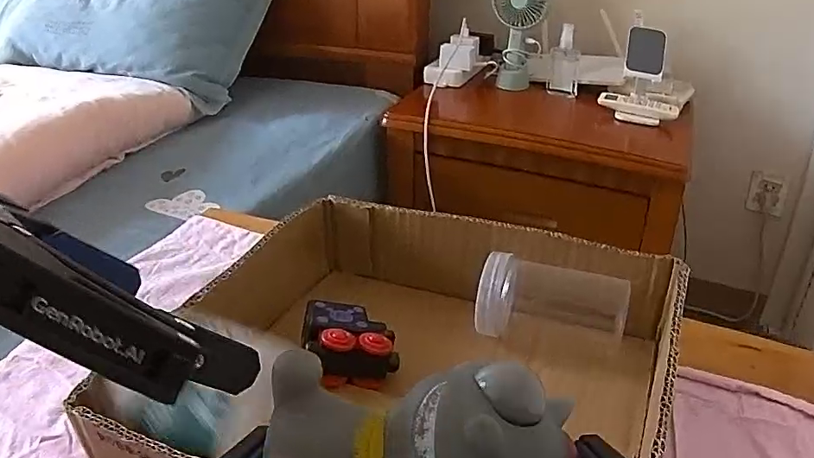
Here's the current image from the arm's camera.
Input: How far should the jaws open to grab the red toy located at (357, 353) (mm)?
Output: 50 mm
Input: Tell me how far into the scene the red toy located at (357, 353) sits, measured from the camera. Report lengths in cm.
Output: 34.9 cm
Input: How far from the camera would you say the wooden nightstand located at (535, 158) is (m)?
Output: 0.915 m
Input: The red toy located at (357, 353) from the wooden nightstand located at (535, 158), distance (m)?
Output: 0.641 m
